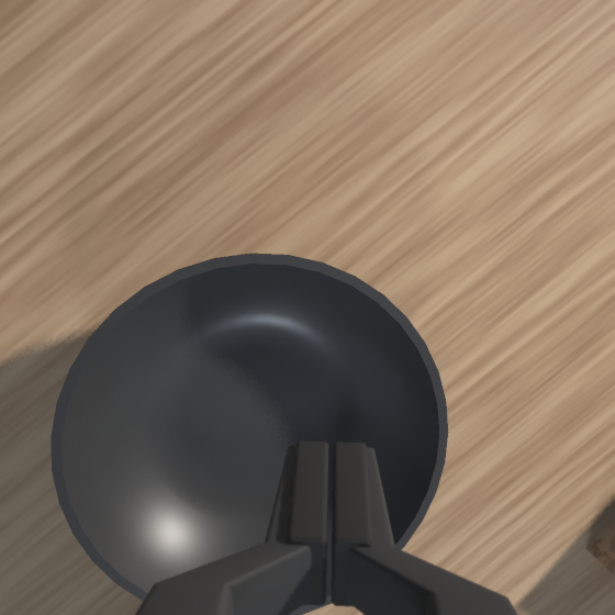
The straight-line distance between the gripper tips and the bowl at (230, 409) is 9.1 cm.
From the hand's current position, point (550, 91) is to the right.
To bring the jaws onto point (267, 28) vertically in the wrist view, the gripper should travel 7.7 cm up.
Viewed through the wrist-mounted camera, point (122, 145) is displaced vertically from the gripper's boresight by 4.4 cm up.
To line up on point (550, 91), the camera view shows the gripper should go up.
